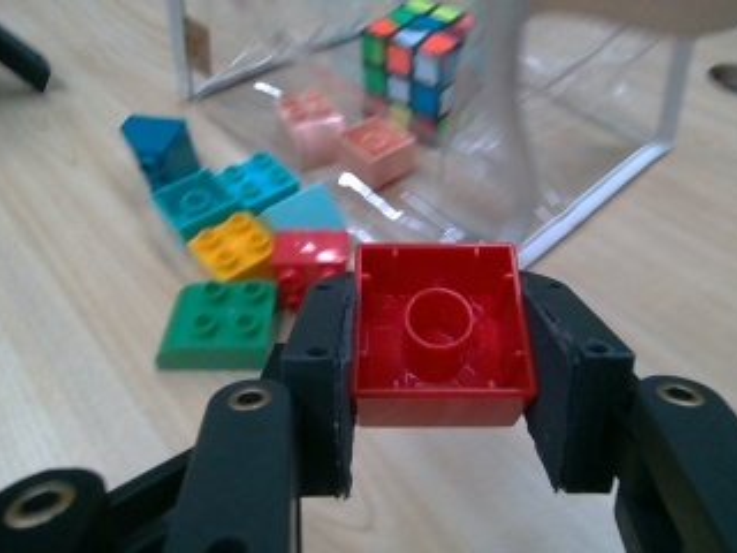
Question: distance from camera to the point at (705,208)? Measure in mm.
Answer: 263 millimeters, roughly.

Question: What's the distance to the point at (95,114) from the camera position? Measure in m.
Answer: Its depth is about 0.333 meters.

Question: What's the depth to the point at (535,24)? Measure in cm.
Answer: Roughly 40.7 centimeters.

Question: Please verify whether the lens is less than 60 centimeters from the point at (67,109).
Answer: yes

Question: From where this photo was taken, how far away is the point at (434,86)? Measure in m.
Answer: Maybe 0.271 meters.

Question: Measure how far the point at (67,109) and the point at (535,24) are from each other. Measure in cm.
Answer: ~35.7 centimeters

